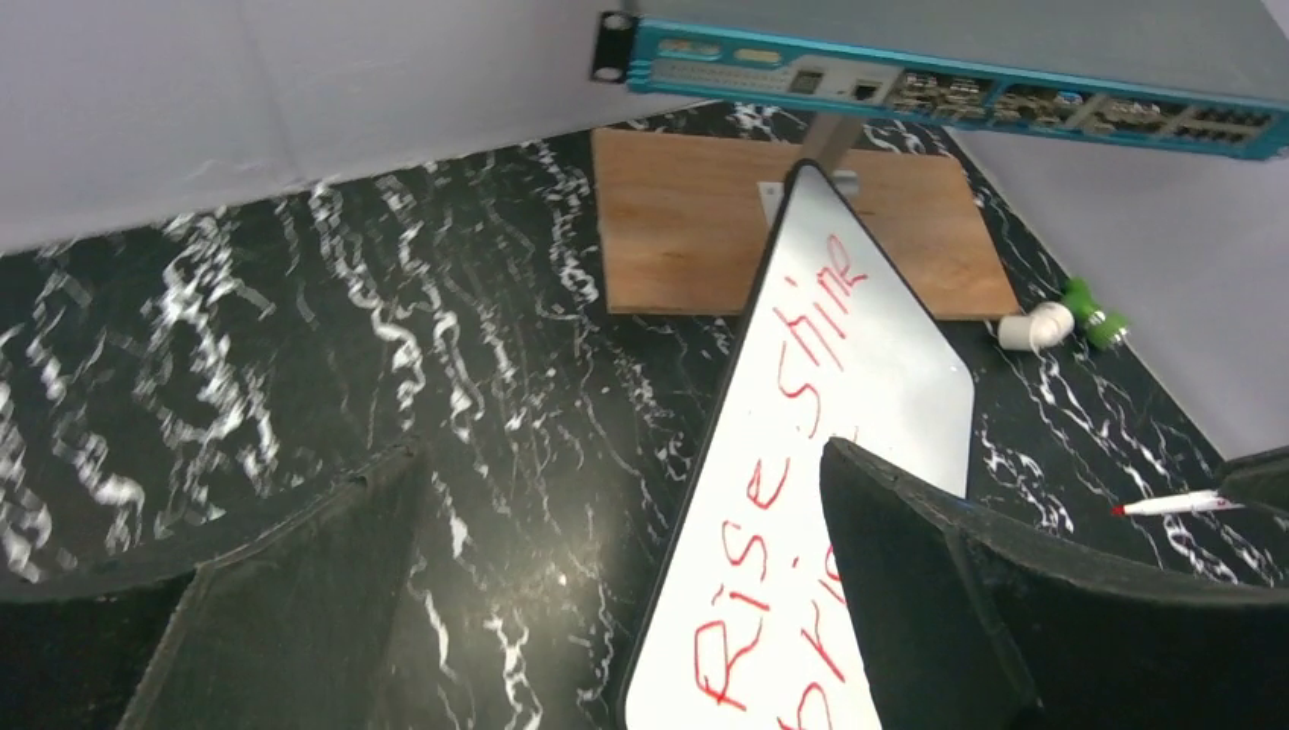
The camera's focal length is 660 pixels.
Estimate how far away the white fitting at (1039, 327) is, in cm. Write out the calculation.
Real span ≈ 7.6 cm
Edge pixels: (998, 342), (1071, 316)
Apparent span = √((1071 − 998)² + (342 − 316)²) = 77 px
Distance from the camera = focal length × real span / apparent span = 660 × 7.6 / 77 = 65.1 cm
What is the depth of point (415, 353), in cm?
55.0
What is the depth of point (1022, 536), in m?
0.089
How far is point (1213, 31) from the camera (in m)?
0.423
